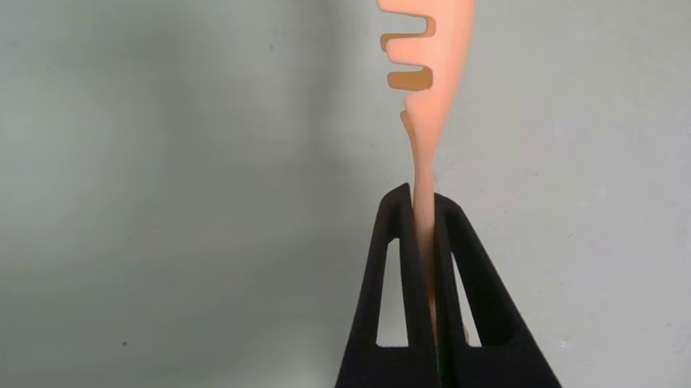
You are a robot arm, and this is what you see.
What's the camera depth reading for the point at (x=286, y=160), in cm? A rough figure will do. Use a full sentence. The camera sees the point at (x=286, y=160) at a depth of 19 centimetres.
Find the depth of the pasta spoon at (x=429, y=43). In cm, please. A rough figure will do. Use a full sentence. The camera sees the pasta spoon at (x=429, y=43) at a depth of 12 centimetres.
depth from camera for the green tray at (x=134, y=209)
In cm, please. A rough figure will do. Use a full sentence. The image puts the green tray at (x=134, y=209) at a depth of 19 centimetres.
